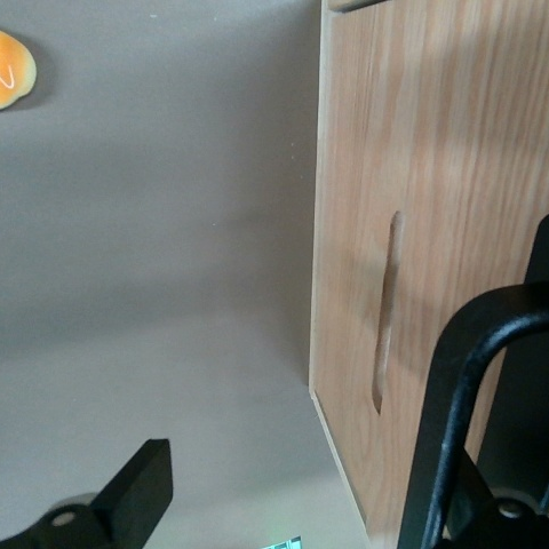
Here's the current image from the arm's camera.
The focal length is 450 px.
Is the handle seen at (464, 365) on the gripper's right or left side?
Right, that's it.
